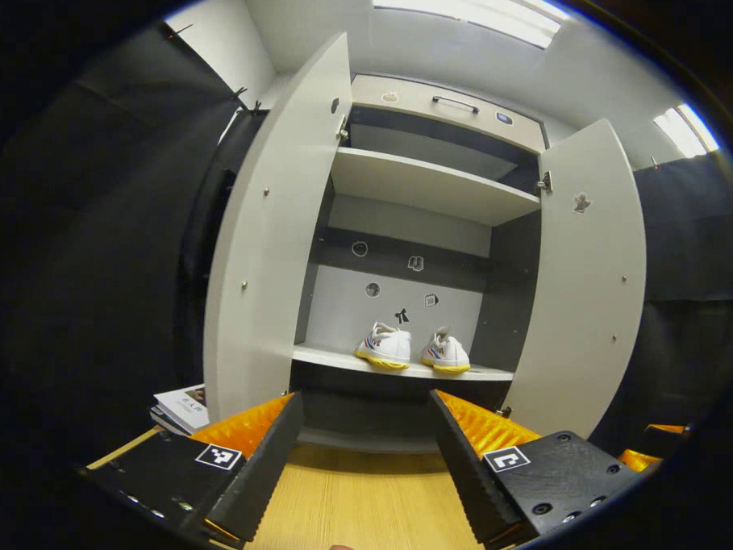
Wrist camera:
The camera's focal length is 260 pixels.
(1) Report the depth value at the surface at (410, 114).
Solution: 46 cm.
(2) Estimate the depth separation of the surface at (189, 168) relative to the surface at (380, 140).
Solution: 13 cm.
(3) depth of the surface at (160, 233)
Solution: 68 cm.
